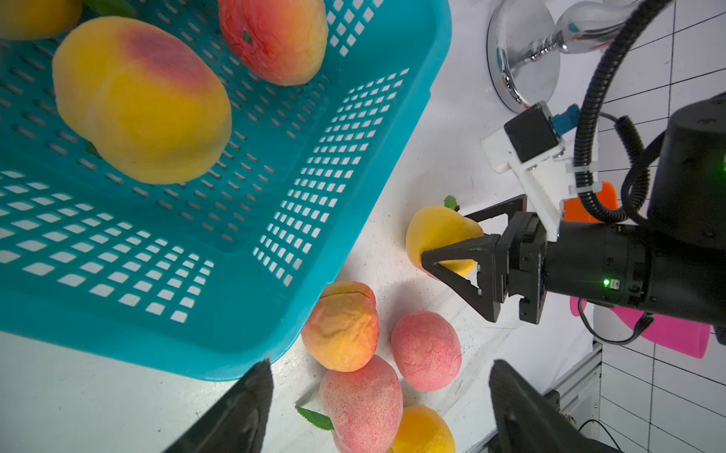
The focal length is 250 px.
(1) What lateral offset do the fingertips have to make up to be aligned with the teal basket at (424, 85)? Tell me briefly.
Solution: From here, 3.3 centimetres to the right.
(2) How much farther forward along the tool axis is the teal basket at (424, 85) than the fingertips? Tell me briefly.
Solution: The teal basket at (424, 85): 13.2 centimetres.
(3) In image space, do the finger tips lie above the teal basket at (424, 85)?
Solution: No.
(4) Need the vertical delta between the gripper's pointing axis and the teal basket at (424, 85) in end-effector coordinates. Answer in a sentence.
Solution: Jog 9.0 centimetres up.
